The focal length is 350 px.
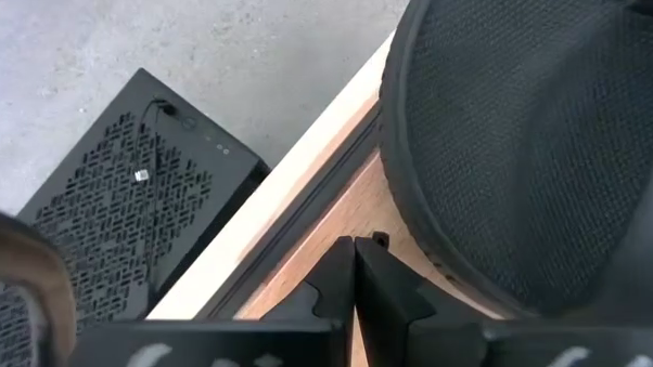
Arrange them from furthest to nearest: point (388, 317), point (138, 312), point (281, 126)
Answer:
1. point (281, 126)
2. point (138, 312)
3. point (388, 317)

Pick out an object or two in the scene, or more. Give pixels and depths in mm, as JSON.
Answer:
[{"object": "black perforated box", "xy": [136, 194], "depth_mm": 509}]

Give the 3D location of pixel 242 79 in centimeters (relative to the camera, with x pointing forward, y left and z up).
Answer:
(108.9, 26.0, 32.1)

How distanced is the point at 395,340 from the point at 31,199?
641 millimetres

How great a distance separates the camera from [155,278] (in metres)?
0.491

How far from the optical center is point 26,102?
3.554 feet

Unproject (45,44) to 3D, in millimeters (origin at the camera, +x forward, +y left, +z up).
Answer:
(1106, 895, 442)

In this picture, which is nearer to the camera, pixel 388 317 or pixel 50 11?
pixel 388 317

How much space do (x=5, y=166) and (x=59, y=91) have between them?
0.279 m

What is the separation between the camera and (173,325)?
3.4 cm

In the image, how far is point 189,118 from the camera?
0.521 metres

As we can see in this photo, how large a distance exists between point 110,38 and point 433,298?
4.429 ft

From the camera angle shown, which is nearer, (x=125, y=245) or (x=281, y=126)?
(x=125, y=245)

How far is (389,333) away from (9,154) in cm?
141.2

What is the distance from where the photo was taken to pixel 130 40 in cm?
110.7

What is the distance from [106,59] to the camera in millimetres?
1100

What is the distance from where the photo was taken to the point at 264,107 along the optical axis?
3.528ft

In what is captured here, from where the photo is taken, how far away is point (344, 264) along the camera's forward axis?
0.080m
